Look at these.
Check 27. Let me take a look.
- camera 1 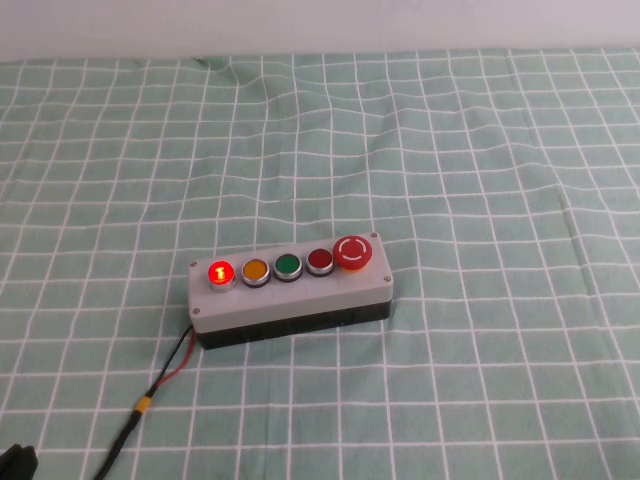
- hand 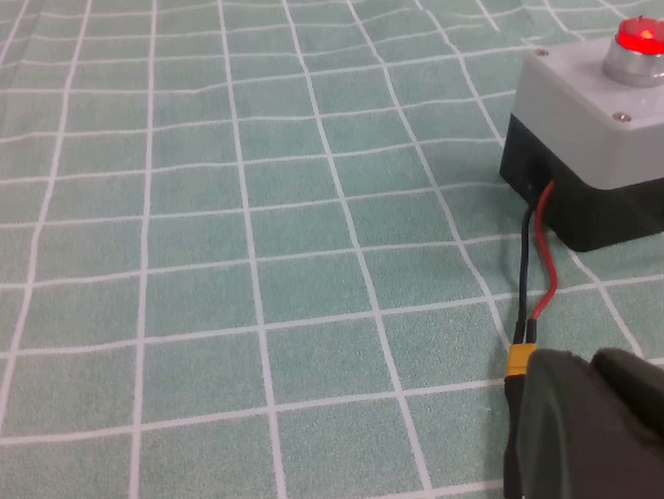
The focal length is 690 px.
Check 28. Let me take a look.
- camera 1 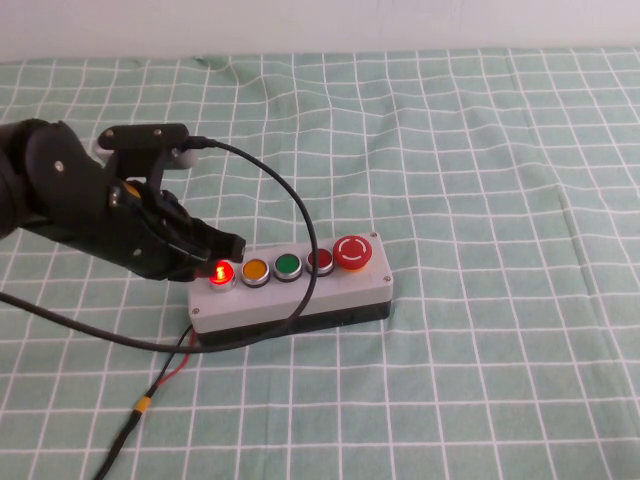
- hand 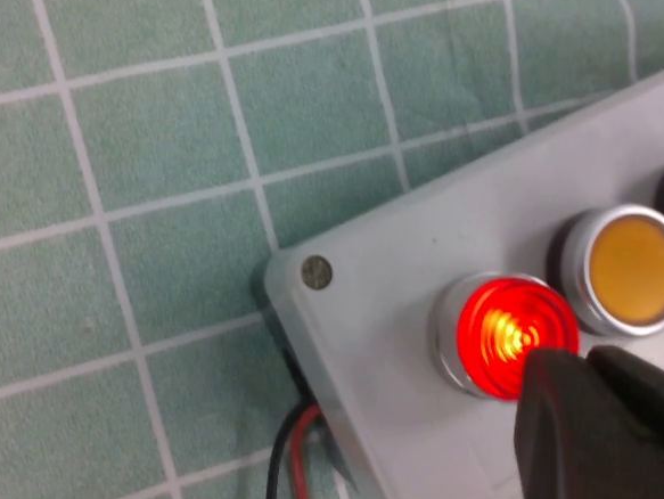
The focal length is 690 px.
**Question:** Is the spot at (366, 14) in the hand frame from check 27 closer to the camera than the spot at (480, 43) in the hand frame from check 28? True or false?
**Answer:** False.

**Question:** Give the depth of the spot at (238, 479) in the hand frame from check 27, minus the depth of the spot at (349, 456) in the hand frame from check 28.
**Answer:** 2.8 in.

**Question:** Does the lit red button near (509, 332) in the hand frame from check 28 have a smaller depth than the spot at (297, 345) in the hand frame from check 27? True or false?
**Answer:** True.

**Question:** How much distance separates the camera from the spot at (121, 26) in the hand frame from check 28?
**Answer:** ~8.1 in.

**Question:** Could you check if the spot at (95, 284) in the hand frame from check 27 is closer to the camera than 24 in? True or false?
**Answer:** True.

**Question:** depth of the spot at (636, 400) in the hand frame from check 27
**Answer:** ~3.8 in.

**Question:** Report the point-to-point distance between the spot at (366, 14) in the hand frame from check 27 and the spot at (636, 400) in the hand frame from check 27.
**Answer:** ~17.5 in.

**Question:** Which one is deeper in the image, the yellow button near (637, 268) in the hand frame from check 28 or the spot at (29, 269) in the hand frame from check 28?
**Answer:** The spot at (29, 269) in the hand frame from check 28.

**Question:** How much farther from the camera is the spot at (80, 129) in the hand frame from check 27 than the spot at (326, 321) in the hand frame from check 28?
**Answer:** 9.4 in.

